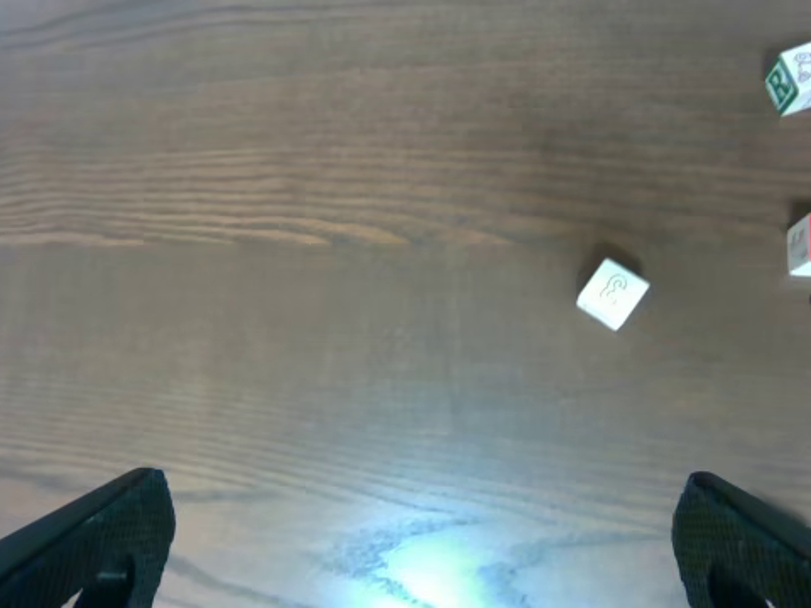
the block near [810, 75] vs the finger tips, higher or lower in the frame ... higher
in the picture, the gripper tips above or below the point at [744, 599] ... above
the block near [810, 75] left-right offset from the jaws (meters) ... 0.235 to the right
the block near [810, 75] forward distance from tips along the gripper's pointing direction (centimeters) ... 28.3
